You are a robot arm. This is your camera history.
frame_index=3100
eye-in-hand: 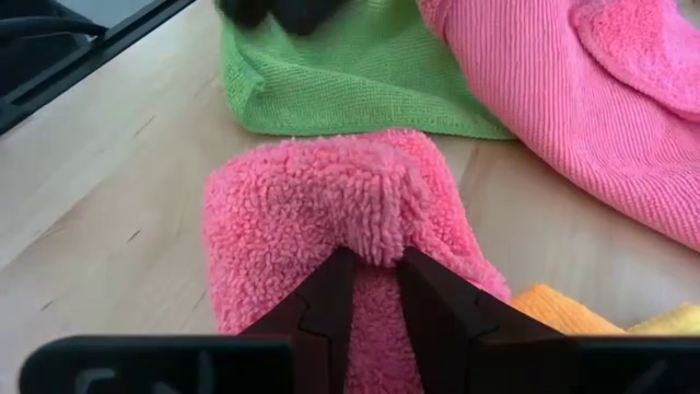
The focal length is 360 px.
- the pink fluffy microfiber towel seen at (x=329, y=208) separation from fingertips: 0.02 meters
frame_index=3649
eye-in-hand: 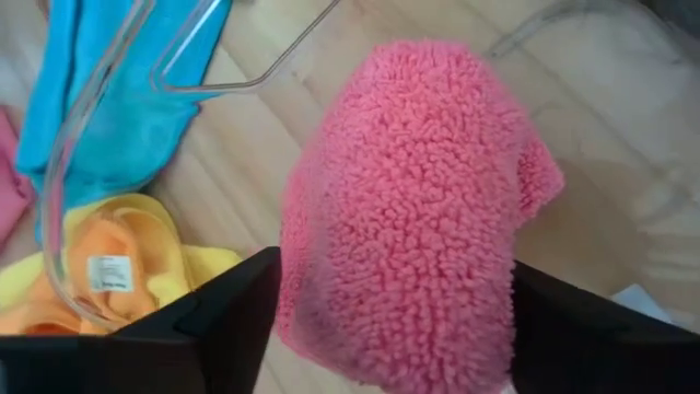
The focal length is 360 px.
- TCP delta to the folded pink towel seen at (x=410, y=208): Right by 0.00 meters, up by 0.03 meters and back by 0.02 meters
